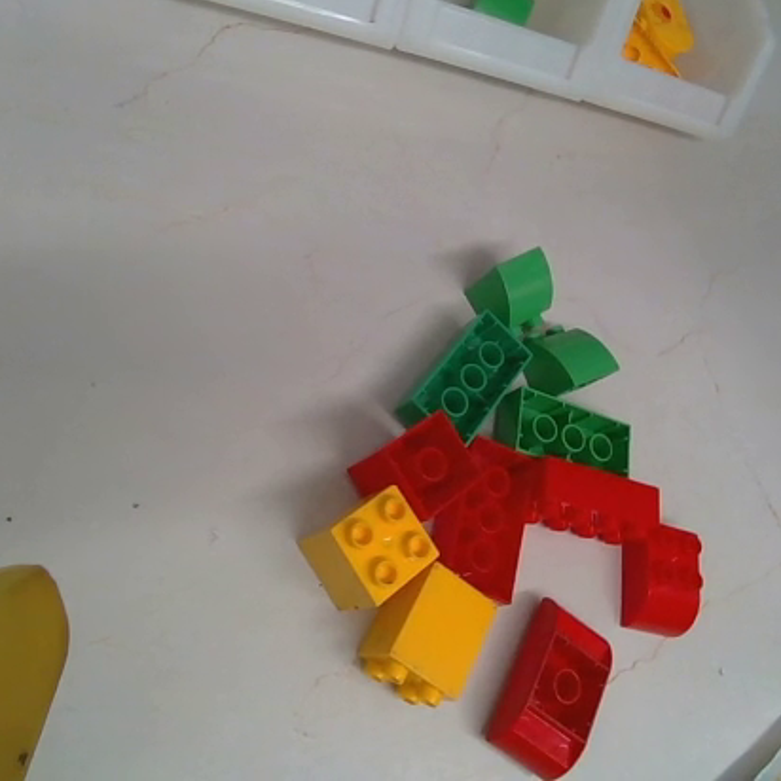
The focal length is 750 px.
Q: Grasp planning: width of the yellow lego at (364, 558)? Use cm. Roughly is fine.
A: Approx. 3 cm.
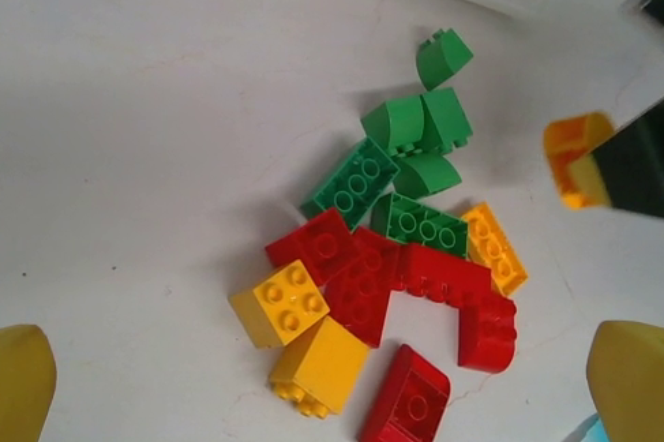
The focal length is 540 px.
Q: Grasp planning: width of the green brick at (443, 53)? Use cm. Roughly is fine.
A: Approx. 4 cm.
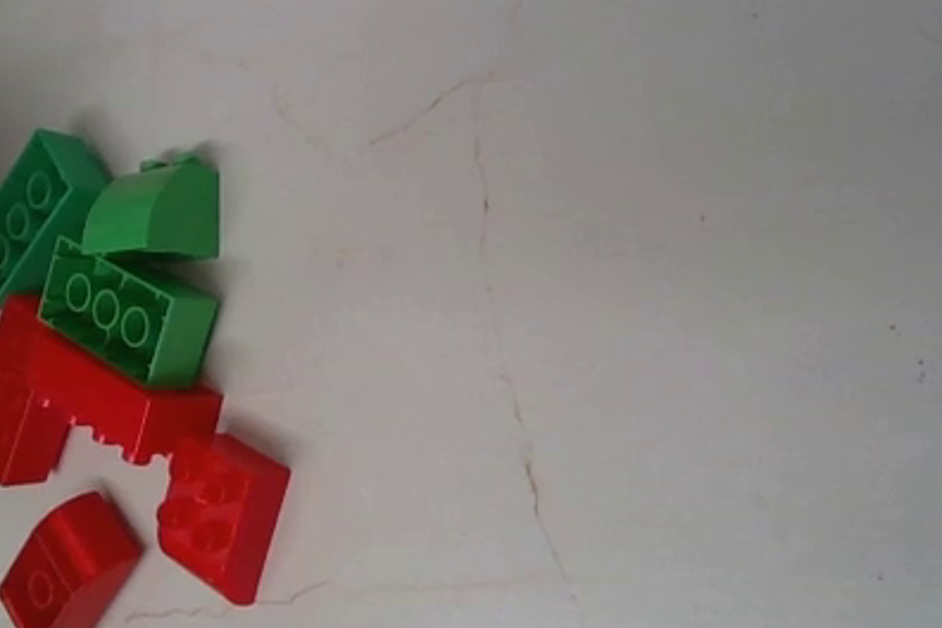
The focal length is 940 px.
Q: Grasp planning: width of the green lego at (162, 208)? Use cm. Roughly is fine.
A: Approx. 4 cm.
